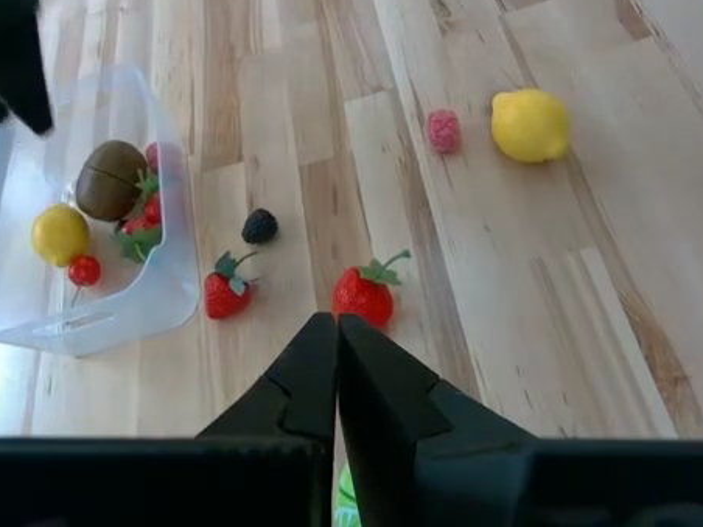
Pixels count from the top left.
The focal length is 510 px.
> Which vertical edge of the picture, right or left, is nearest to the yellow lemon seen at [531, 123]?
right
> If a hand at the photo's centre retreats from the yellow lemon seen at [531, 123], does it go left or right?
left
